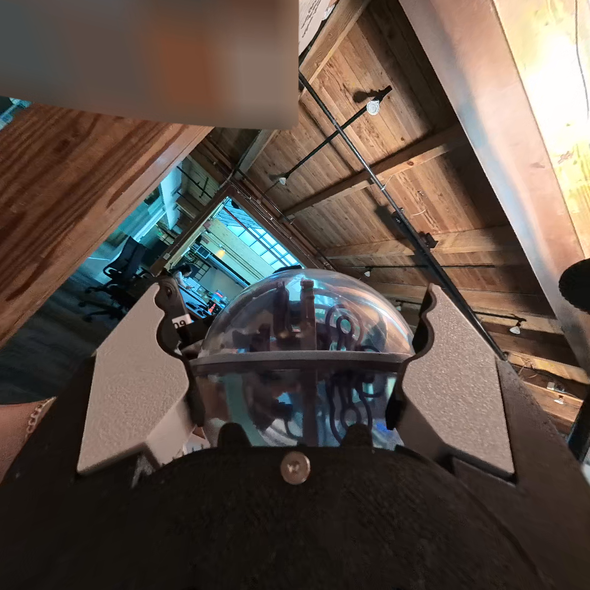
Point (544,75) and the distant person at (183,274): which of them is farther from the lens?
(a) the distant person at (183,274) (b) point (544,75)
a

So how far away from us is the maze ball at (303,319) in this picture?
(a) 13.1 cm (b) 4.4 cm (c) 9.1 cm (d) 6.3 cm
a

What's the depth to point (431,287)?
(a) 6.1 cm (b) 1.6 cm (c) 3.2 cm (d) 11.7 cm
d

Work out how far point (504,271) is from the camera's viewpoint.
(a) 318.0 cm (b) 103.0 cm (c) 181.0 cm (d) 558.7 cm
a

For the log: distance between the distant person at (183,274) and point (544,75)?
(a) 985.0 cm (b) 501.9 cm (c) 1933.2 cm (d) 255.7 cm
b

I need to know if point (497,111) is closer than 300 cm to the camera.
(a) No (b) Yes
b

